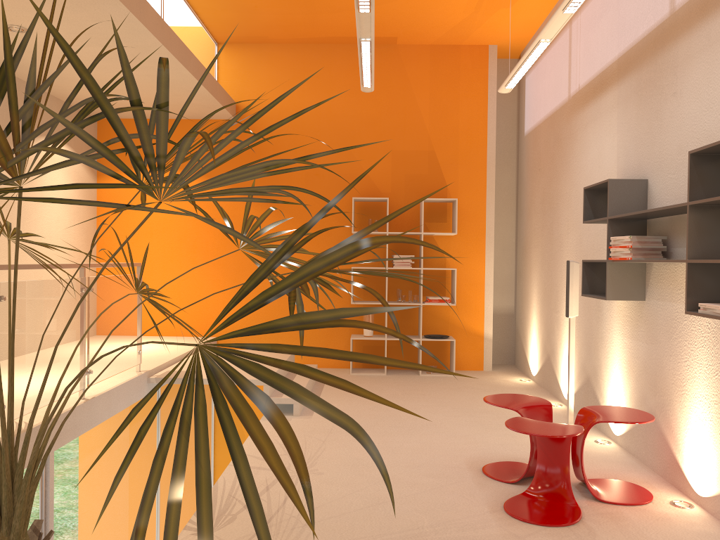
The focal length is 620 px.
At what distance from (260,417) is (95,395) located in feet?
11.2

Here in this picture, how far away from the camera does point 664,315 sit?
3.79m

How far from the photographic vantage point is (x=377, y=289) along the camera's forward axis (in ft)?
24.3

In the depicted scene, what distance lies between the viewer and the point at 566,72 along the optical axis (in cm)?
580

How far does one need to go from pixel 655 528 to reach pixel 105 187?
116 inches

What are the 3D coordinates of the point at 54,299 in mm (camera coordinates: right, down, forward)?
(-1817, 178, 3708)

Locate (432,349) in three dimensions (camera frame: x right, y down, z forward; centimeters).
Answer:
(86, 94, 741)

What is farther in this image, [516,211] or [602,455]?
[516,211]

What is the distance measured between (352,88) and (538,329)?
138 inches

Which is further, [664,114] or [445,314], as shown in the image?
[445,314]

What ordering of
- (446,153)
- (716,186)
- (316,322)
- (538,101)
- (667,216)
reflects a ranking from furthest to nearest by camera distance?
(446,153)
(538,101)
(667,216)
(716,186)
(316,322)

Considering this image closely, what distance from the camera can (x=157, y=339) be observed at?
715 cm

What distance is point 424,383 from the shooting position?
6591mm

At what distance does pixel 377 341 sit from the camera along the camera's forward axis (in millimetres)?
7429

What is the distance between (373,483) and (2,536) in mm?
2012

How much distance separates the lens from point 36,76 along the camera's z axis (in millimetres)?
5744

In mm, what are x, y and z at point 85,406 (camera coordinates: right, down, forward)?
(-1786, 885, 4057)

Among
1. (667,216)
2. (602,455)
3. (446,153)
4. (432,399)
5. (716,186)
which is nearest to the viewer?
(716,186)

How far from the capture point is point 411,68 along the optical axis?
24.2 feet

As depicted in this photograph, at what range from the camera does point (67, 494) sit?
3.92 m

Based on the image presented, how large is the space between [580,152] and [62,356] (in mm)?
4315

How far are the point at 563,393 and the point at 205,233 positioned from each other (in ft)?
14.4

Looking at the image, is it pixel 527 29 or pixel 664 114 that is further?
pixel 527 29
